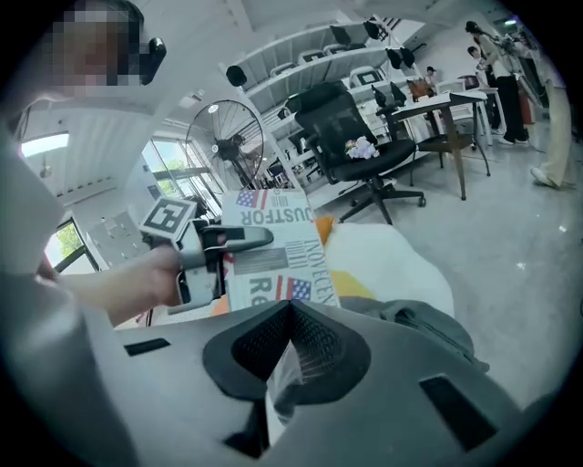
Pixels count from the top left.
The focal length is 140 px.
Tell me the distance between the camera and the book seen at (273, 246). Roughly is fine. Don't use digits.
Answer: Two hundred twenty-one millimetres
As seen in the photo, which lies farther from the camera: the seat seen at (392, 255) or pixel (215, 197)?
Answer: Pixel (215, 197)
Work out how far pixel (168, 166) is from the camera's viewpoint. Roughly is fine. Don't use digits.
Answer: Three thousand eight hundred forty-six millimetres
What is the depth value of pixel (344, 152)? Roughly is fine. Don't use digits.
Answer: Nine hundred fifty-three millimetres
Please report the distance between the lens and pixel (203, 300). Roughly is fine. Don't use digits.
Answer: One hundred forty-eight millimetres
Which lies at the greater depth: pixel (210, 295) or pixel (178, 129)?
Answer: Pixel (178, 129)
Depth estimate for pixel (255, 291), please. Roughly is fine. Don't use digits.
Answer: One hundred ninety-one millimetres
